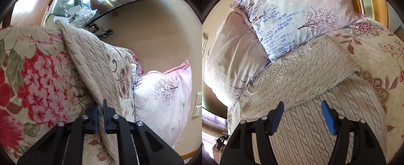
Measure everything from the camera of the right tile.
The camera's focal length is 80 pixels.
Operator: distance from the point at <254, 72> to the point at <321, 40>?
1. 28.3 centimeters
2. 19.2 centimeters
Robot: 1.
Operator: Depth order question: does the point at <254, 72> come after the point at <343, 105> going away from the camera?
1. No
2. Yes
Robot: 2.
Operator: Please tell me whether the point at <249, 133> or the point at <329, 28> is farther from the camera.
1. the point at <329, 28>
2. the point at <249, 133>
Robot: 1.
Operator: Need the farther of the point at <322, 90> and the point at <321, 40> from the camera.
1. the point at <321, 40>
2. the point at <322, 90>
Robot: 1.
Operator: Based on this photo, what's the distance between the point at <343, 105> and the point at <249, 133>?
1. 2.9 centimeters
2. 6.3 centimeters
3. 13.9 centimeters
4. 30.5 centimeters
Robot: 3.
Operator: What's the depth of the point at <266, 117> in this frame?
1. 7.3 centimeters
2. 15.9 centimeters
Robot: 1.
